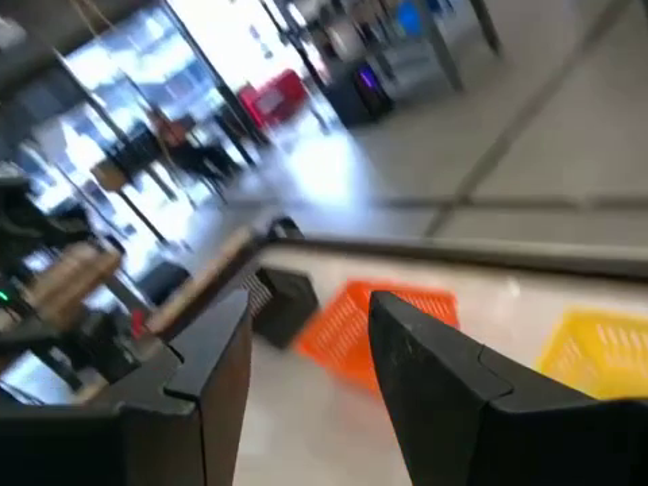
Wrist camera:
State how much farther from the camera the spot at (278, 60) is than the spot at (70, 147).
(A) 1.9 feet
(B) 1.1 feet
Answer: A
